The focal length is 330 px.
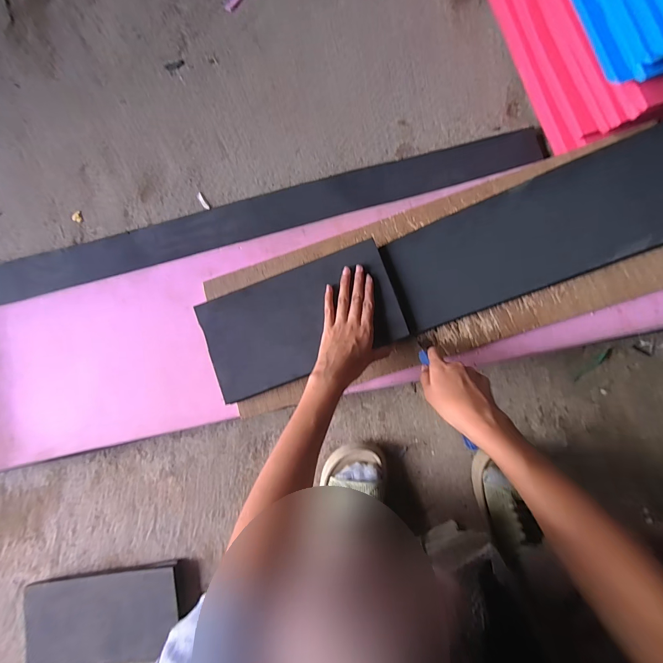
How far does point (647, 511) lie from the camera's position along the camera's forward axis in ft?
1.669

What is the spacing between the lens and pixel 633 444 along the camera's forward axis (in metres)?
0.517

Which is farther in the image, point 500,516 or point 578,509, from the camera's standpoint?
point 500,516

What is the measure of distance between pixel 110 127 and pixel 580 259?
0.881 m

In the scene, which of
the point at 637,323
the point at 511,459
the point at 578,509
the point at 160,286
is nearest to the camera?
the point at 578,509

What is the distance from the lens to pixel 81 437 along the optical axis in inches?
21.81

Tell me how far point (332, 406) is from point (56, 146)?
31.64 inches

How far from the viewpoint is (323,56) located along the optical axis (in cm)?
61.8

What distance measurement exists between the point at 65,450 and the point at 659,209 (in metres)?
0.937

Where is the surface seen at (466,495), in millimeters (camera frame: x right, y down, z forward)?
(217, 263, 547)

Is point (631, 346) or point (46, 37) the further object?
point (46, 37)

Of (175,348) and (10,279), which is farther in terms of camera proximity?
(10,279)

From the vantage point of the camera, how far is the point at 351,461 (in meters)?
0.542

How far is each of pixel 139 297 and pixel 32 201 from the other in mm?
398

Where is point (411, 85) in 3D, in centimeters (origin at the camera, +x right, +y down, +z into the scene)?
(14.4, -44.9, 59.4)

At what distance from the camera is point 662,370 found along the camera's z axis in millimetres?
509

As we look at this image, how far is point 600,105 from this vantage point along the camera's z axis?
0.446m

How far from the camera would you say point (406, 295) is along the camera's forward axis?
0.477 m

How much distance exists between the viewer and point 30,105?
28.26 inches

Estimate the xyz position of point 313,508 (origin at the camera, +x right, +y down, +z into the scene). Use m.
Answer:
(-0.015, 0.140, 0.271)

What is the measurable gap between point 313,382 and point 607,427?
0.473 meters

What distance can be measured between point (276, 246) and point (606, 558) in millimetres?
509

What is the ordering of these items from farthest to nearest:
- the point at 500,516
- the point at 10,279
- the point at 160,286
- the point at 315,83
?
the point at 10,279
the point at 315,83
the point at 160,286
the point at 500,516
